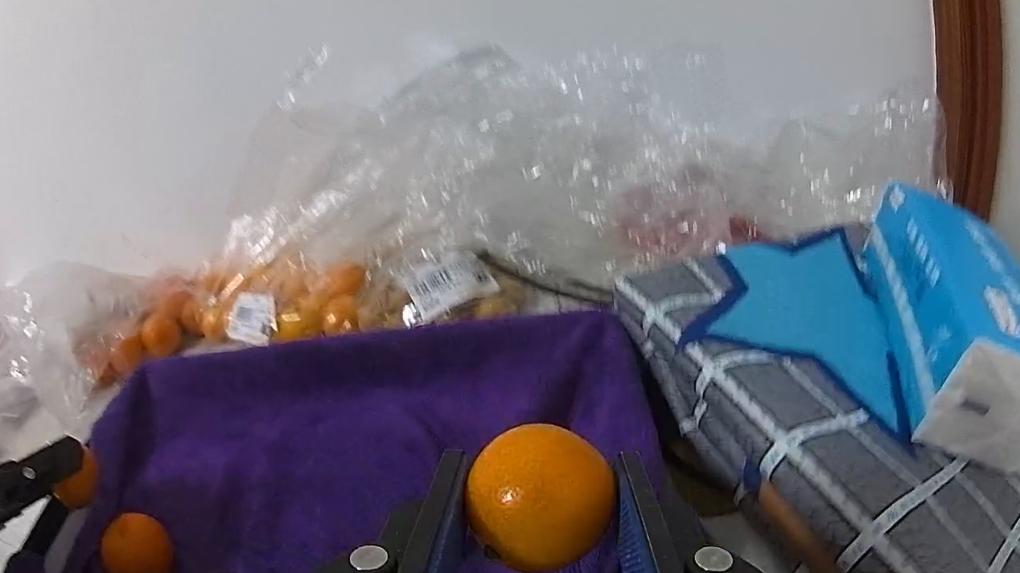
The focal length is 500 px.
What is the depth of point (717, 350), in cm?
18.5
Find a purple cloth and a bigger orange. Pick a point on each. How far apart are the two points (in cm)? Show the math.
Purple cloth: at (270, 460), depth ~ 23.0 cm
Bigger orange: at (542, 489), depth ~ 9.6 cm
Gap in the image plane ~ 14.8 cm
Depth gap = 23.0 - 9.6 = 13.4 cm
Straight-line distance = sqrt(gap in the image plane**2 + depth gap**2) = sqrt(14.8**2 + 13.4**2) = 20.0 cm
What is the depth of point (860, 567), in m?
0.111
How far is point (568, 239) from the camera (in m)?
0.314
